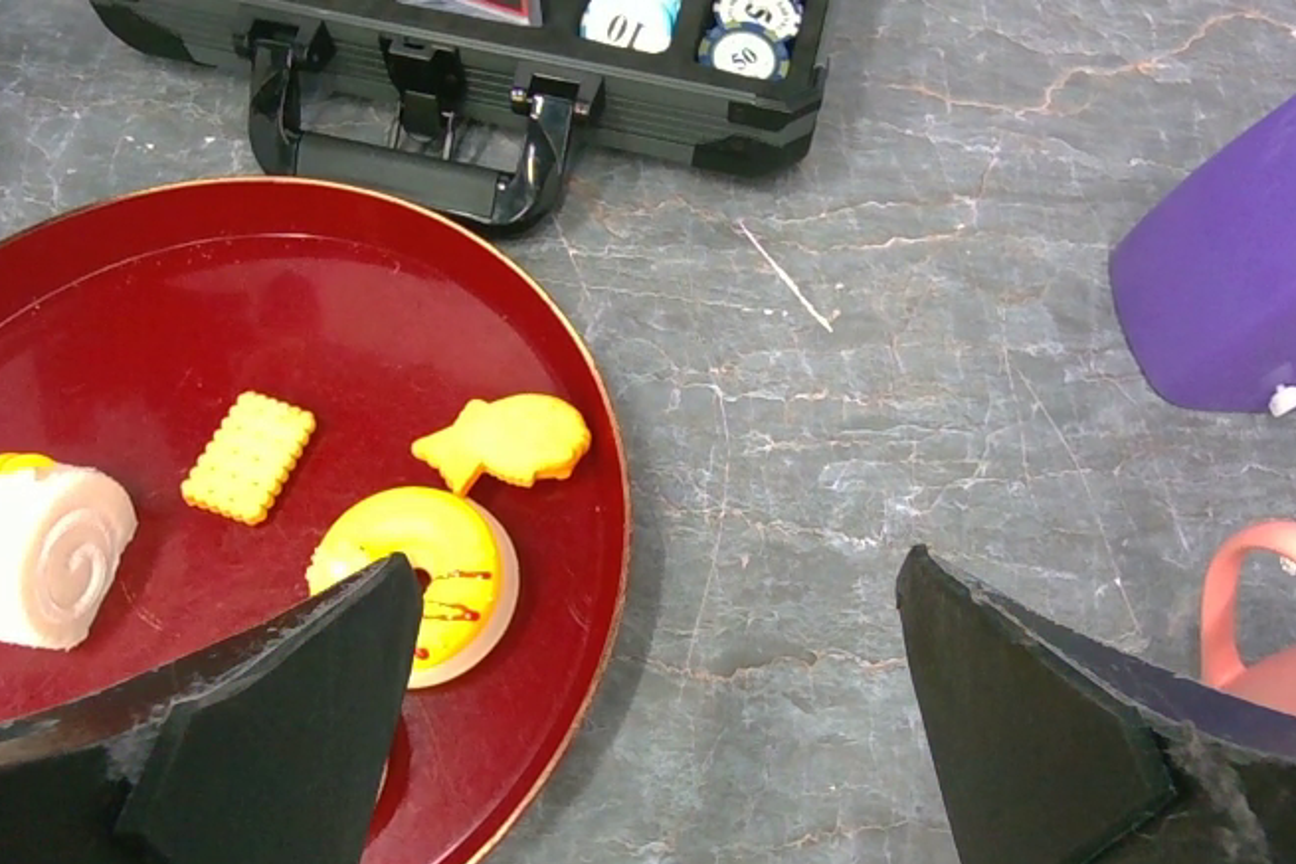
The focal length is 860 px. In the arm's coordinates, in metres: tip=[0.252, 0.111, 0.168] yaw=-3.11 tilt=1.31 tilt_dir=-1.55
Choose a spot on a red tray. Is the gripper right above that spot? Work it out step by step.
Red tray: pixel (289, 287)
Going straight down, the gripper lands at: (642, 715)
Error right in the picture ≈ -0.149 m
Error up in the picture ≈ 0.172 m
Picture right, in the arm's axes = (cos(yaw), sin(yaw)) = (cos(-3.11), sin(-3.11)) = (-1.000, -0.032)
Picture up, in the arm's axes = (-sin(yaw), cos(yaw)) = (0.032, -1.000)
Move = error right × picture right + error up × picture up = -0.149 × (-1.000, -0.032) + 0.172 × (0.032, -1.000) = (0.155, -0.167) m
New position = tip + move = (0.252, 0.111) + (0.155, -0.167) = (0.407, -0.056) m
Length of the move = √(0.155² + (-0.167)²) = 0.228 m
Lined up (within 0.02 m)? 0.228 ≥ 0.02, so no
